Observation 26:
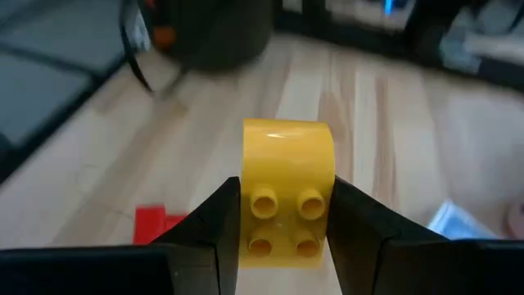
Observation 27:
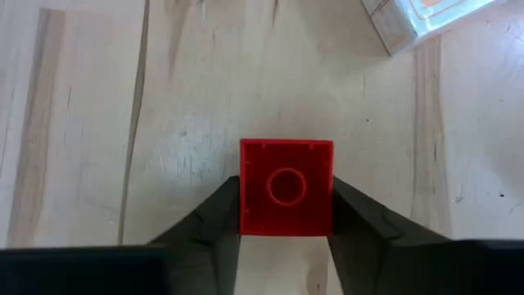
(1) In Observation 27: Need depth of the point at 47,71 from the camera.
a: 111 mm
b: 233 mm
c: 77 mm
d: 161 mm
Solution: a
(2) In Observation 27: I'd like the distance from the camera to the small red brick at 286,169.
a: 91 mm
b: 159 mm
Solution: a
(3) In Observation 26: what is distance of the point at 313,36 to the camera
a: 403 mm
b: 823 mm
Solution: a
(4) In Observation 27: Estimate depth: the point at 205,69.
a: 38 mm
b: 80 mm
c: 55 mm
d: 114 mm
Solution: d
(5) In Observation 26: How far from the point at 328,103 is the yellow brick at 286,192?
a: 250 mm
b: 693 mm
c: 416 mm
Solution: a
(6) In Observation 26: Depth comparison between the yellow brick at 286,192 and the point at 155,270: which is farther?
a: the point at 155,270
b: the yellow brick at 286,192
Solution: b
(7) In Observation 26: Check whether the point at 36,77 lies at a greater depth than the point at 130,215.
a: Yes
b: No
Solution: a
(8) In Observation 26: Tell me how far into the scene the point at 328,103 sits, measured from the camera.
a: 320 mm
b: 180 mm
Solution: a
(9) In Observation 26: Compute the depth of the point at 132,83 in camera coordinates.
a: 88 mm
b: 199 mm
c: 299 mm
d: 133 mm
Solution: c
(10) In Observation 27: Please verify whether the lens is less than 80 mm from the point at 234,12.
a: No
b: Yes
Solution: a
